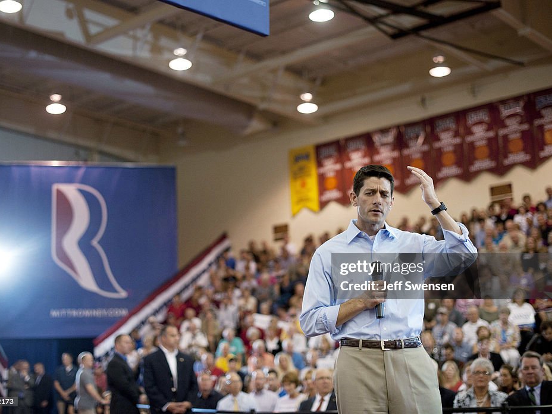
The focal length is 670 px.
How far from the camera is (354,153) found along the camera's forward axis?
1484 cm

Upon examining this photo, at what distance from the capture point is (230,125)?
48.9 feet

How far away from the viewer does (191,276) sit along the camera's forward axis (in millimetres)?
14489

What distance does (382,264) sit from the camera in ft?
9.87

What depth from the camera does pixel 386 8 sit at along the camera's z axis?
31.1 ft

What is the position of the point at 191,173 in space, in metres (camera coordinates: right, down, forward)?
(-2.24, -0.88, 17.89)

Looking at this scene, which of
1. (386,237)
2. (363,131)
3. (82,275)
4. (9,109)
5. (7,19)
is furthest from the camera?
(363,131)

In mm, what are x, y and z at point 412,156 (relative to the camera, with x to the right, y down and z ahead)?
(2822, -1051, 13924)

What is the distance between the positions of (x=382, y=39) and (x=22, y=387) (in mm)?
9762

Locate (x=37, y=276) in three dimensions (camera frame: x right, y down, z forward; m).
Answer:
(-4.14, 1.20, 11.67)

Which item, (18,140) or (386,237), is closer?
(386,237)

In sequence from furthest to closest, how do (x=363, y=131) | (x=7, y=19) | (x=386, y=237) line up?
(x=363, y=131) > (x=7, y=19) > (x=386, y=237)

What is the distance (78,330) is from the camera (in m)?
12.1

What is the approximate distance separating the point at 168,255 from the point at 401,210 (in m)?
4.84

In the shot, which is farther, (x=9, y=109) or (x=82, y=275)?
(x=82, y=275)

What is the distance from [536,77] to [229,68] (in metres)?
5.67

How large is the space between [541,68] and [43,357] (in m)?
9.90

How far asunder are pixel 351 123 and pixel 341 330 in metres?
12.4

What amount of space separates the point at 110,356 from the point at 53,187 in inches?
124

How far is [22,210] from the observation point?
37.1 feet

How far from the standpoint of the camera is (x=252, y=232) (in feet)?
54.1

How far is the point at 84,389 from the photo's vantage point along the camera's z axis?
27.6ft

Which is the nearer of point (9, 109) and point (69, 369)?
point (9, 109)
